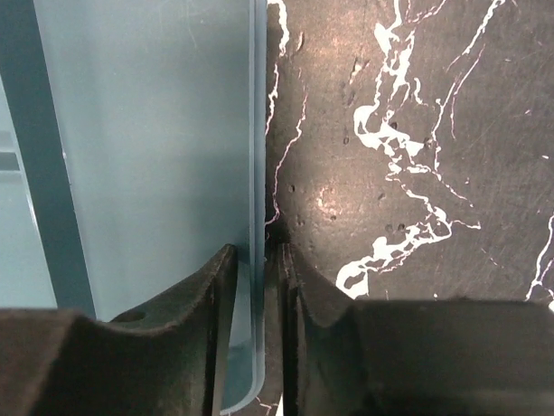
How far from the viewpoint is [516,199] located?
0.499 feet

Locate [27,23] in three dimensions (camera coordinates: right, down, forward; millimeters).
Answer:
(-82, -61, 115)

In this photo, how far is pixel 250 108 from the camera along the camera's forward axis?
12.6cm

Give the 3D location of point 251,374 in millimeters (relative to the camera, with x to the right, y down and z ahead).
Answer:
(-11, 73, 155)

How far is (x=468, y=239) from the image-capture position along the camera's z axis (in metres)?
0.158

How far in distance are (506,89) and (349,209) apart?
0.247 feet

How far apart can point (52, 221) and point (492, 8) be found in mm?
180

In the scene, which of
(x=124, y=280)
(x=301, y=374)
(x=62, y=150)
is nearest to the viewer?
(x=301, y=374)

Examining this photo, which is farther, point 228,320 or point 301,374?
point 228,320

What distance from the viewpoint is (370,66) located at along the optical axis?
13.0 cm

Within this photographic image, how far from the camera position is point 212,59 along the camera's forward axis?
126 mm

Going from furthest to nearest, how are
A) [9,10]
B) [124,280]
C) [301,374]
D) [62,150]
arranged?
1. [124,280]
2. [62,150]
3. [9,10]
4. [301,374]

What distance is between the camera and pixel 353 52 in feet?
0.421

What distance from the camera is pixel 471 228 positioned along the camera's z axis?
0.513 ft

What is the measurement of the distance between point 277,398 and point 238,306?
0.211 feet

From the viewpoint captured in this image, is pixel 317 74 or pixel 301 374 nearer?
pixel 301 374

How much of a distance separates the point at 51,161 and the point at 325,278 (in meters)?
0.109

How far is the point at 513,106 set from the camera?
13.8 centimetres

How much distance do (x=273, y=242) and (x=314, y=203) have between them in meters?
0.025

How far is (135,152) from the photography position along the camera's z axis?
0.135 m

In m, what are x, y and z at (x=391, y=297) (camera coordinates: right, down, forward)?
(0.054, 0.043, 0.168)

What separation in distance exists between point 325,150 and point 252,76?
0.132 ft

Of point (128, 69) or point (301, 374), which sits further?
point (128, 69)
